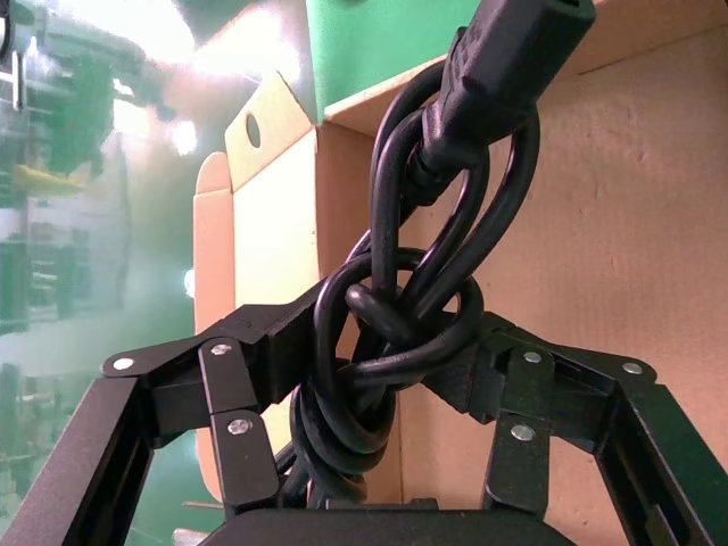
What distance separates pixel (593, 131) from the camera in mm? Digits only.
225
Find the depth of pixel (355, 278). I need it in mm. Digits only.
140
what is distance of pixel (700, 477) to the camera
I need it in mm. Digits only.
89
